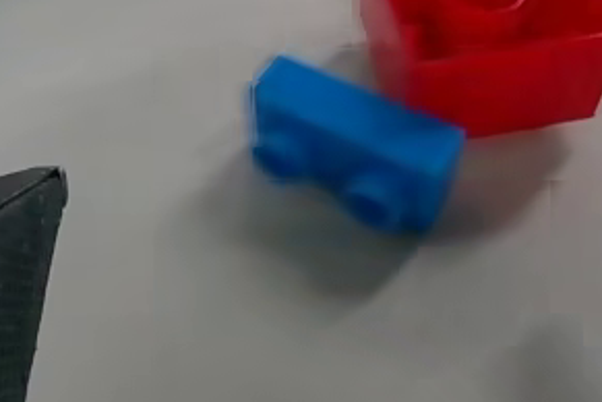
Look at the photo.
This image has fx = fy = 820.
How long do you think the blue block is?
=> Approx. 3.2 centimeters
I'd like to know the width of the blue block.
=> Approx. 1.7 centimeters
